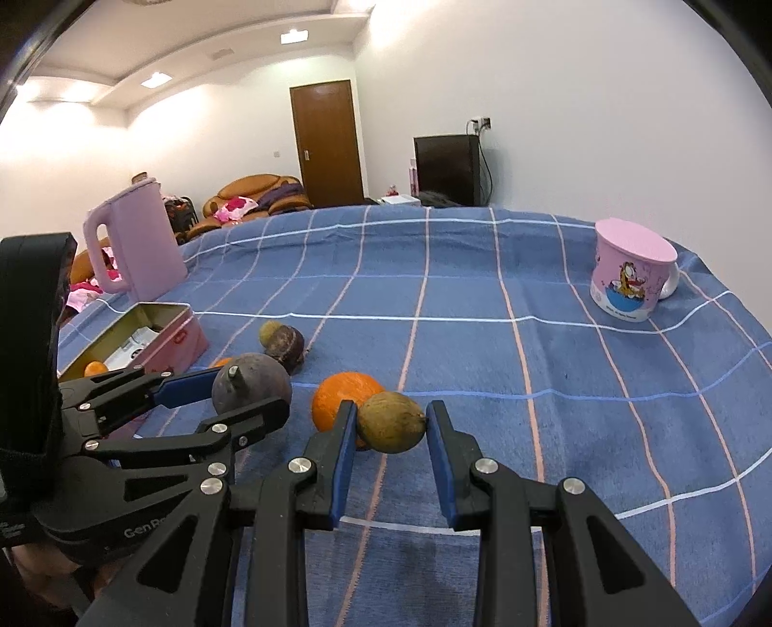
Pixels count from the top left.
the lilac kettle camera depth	383 mm
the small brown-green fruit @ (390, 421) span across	25 mm
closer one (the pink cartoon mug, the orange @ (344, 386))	the orange
